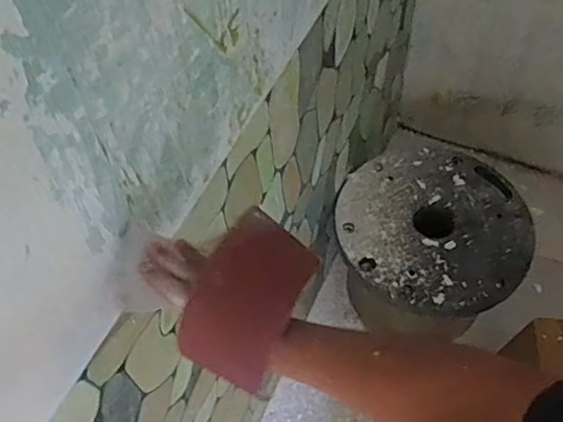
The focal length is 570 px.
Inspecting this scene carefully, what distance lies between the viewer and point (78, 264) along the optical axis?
52.7 cm

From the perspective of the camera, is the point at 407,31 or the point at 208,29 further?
the point at 407,31

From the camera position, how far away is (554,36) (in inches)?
61.62

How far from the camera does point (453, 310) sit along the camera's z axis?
129.7 centimetres

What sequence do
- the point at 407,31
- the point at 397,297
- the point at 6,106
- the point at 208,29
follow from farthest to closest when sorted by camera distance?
1. the point at 407,31
2. the point at 397,297
3. the point at 208,29
4. the point at 6,106

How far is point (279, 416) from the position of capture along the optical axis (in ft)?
4.823

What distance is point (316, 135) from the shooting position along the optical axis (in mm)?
1120

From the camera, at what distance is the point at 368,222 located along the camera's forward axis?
141.3cm

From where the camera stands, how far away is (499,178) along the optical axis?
1.462 metres

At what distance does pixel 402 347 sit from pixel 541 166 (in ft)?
5.808

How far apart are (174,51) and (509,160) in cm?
165.7

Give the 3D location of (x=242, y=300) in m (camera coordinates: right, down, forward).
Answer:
(-0.037, 0.084, 0.536)

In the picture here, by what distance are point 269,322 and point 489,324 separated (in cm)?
140.7

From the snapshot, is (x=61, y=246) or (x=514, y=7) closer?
(x=61, y=246)

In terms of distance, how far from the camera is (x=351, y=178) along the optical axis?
1.490 m

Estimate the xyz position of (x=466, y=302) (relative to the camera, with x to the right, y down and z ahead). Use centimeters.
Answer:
(42.8, 21.1, 129.9)

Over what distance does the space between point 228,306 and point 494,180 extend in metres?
1.113

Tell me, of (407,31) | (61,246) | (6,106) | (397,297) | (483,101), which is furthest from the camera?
(483,101)

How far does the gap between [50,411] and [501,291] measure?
1049 mm

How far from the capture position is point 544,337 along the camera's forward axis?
1101 mm

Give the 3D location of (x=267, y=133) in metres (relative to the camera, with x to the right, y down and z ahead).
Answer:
(-0.021, -0.118, 0.867)

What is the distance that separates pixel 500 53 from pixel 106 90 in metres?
1.484

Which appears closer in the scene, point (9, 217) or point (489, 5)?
point (9, 217)
